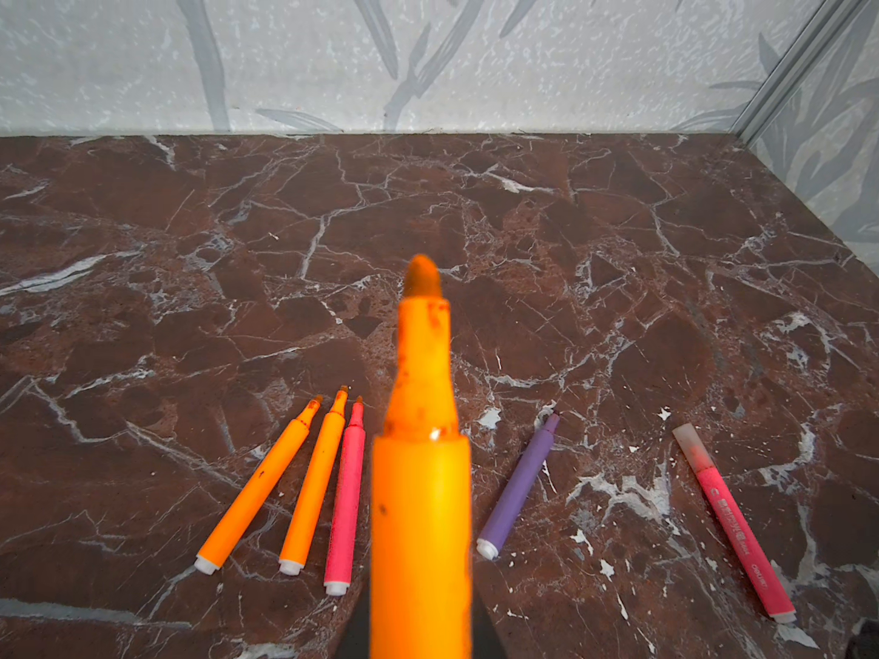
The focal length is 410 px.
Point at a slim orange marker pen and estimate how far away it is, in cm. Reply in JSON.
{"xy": [297, 544], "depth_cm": 24.6}
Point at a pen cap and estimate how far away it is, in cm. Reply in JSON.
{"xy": [685, 433], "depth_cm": 33.4}
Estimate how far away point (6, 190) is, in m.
0.372
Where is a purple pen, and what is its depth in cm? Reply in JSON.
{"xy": [491, 539], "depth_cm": 26.4}
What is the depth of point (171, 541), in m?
0.249
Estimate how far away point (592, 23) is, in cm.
51.1
